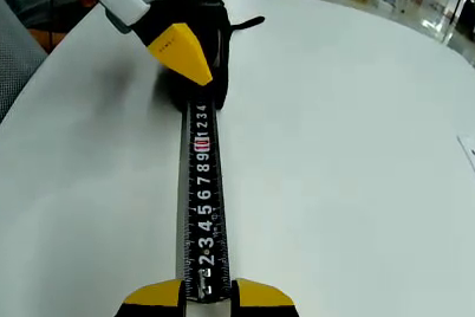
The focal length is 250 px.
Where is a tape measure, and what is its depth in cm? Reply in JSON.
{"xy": [205, 239], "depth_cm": 12.4}
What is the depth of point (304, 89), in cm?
24.1
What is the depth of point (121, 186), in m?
0.17
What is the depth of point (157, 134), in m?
0.20
